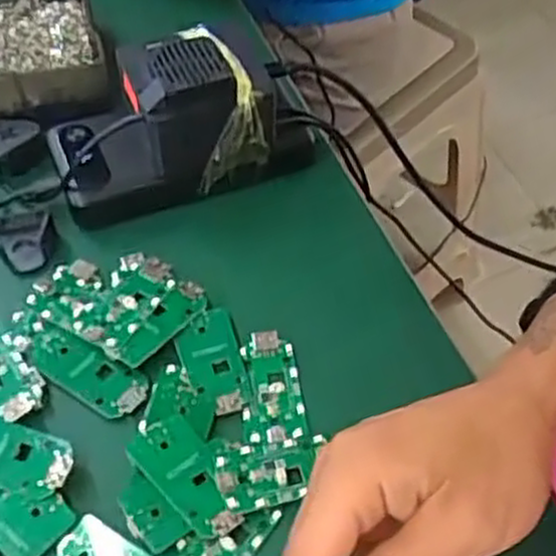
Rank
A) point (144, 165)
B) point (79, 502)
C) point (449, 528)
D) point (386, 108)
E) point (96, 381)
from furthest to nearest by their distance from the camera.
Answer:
point (386, 108) > point (144, 165) > point (96, 381) > point (79, 502) > point (449, 528)

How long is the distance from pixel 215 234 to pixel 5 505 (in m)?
0.19

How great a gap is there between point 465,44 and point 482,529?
80.3 cm

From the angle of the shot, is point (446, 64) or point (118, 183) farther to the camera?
point (446, 64)

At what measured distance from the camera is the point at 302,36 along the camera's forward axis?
760mm

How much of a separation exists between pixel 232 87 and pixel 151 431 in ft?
0.63

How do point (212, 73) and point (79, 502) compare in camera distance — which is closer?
point (79, 502)

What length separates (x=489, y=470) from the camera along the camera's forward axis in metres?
0.28

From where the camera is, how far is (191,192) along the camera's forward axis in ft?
1.62

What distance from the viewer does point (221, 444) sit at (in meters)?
0.40

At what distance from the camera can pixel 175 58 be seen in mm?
457

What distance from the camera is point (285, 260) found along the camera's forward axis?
0.48m

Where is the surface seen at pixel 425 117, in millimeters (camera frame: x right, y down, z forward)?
(175, -191, 944)

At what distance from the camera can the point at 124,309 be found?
1.441 ft

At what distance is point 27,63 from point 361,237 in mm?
258

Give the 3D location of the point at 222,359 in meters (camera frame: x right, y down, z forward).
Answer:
(-0.029, 0.044, 0.428)

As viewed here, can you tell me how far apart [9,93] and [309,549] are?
37.4cm

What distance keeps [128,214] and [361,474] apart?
0.880 feet

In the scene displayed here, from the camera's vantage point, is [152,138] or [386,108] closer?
[152,138]

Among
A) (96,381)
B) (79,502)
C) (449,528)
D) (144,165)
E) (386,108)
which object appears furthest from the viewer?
(386,108)

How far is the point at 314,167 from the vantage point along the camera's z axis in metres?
0.52

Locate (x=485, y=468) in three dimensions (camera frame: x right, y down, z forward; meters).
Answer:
(0.073, 0.067, 0.276)

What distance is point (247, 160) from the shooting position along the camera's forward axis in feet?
1.62
